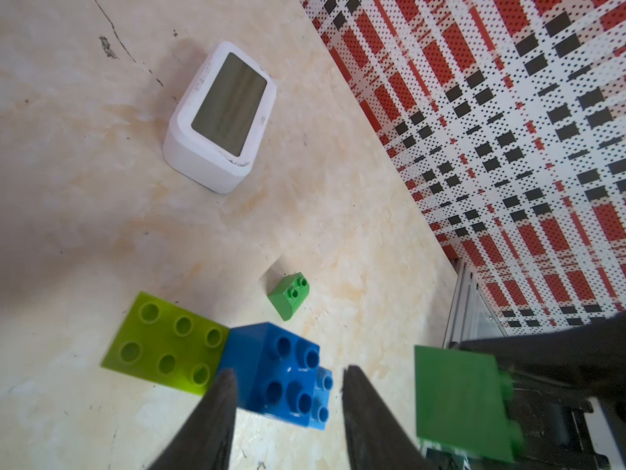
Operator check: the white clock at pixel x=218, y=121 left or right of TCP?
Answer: left
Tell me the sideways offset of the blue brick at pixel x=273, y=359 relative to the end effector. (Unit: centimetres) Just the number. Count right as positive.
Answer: -0.6
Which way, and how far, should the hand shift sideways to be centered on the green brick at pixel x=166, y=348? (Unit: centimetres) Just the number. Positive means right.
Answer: -5.5
